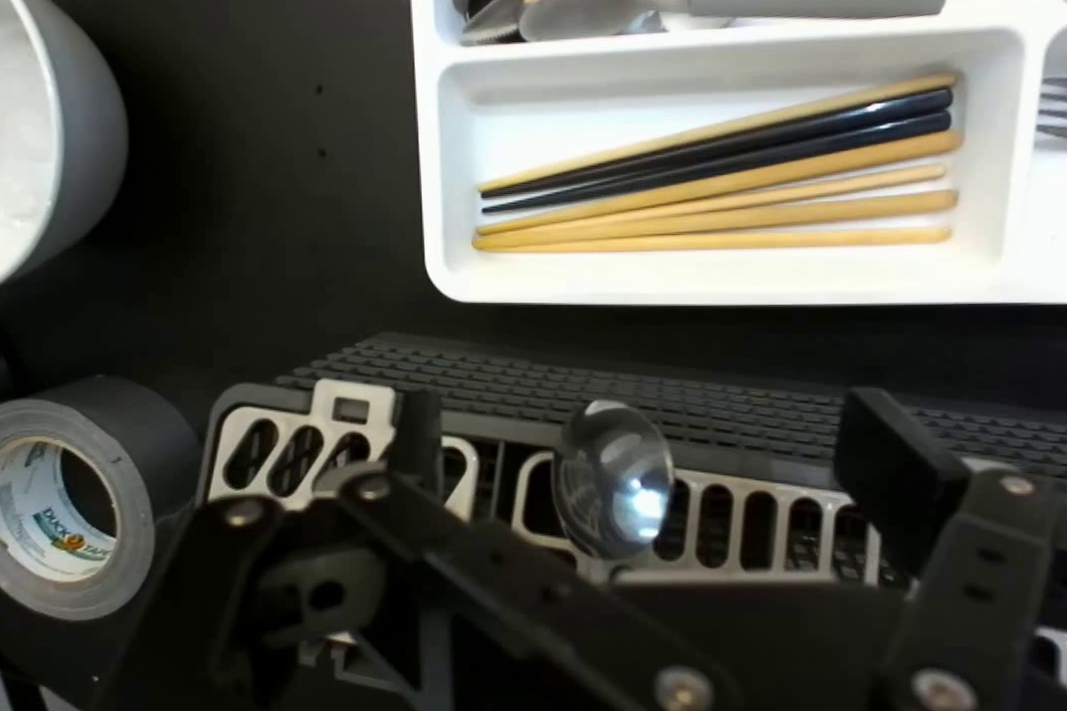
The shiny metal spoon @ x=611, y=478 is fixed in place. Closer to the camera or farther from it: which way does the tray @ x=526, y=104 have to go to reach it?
closer
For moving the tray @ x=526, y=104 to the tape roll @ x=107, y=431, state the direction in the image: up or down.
down
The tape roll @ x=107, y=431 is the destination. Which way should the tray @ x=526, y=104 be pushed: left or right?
left
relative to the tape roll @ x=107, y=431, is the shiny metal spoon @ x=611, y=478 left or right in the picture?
right
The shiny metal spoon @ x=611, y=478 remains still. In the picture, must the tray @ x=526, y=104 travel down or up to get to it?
down
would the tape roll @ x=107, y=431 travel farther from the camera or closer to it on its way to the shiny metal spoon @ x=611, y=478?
closer
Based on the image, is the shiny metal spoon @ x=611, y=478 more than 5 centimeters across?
no
